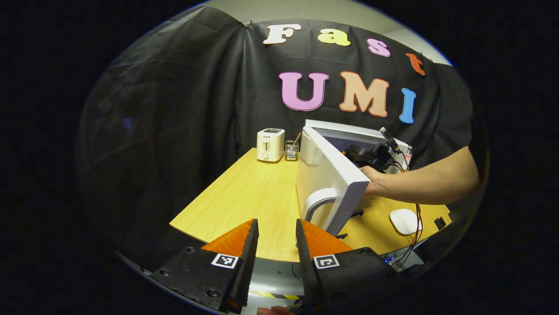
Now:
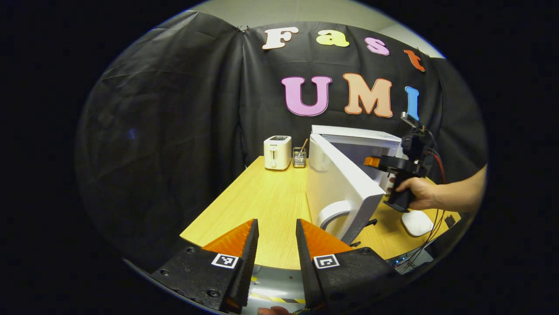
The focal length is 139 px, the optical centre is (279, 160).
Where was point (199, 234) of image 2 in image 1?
[188, 222]
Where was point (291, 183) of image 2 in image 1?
[282, 175]
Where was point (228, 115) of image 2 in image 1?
[224, 106]
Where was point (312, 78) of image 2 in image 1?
[310, 75]
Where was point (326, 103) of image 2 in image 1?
[321, 99]
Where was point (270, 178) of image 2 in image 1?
[261, 170]
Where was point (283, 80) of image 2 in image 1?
[280, 75]
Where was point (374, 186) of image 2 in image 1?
[360, 173]
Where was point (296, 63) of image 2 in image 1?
[295, 59]
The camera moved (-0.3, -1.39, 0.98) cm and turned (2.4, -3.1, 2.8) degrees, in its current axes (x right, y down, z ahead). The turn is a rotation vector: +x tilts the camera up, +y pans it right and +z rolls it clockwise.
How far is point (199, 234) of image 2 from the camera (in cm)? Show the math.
Match in image 1: (188, 222)
Lens distortion: too large to triangulate
Depth by eye ~ 29.4 cm
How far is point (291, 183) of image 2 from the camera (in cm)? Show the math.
Match in image 1: (282, 175)
Lens distortion: small
Corrected for the turn = (282, 175) rotated by (-2.4, 3.1, -2.8) degrees = (290, 181)
Disparity in y = 181 - 183 = -2 px, too small to triangulate
Depth by eye ~ 61.3 cm
